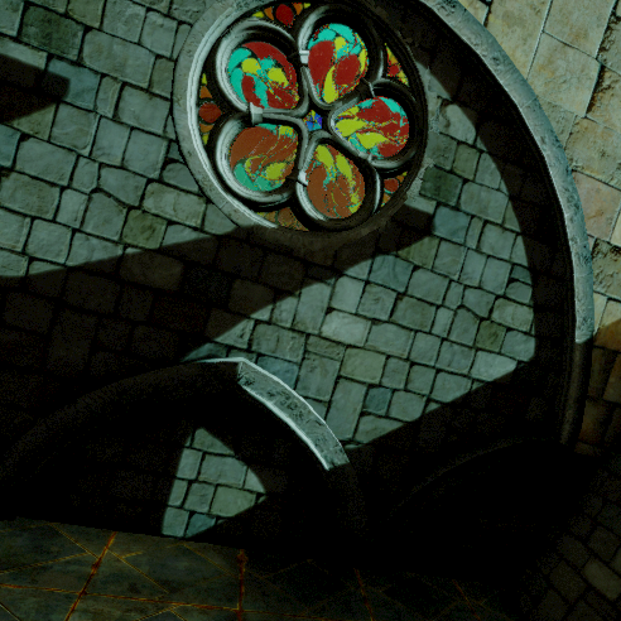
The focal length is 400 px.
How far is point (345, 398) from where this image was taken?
4946 mm

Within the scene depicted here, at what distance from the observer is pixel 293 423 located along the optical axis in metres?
4.70

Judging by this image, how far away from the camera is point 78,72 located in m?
4.30

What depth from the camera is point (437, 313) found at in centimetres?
501

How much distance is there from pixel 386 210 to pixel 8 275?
4108mm

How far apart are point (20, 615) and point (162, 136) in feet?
14.7

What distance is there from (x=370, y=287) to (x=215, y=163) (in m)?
2.24

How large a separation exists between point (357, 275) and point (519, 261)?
219 cm

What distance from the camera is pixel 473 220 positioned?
4.97 metres

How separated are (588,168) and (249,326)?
4.81 meters

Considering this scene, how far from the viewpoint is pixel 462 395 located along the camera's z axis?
16.9ft

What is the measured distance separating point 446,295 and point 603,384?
2718mm

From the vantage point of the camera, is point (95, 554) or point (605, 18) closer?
point (95, 554)

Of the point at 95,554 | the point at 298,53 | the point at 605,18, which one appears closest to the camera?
the point at 95,554

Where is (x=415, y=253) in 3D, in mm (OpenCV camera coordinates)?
(1322, -704, 4904)

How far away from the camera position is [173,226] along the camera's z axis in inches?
179

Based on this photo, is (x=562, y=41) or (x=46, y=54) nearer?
(x=46, y=54)

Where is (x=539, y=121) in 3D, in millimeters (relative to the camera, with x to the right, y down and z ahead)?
(2887, -2359, 4876)

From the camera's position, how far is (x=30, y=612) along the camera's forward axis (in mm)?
3427

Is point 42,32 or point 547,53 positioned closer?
point 42,32

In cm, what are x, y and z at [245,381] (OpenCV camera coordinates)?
(-70, 81, 459)

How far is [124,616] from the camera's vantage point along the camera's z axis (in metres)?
3.58

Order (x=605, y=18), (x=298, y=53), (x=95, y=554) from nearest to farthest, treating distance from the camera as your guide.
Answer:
(x=95, y=554), (x=298, y=53), (x=605, y=18)
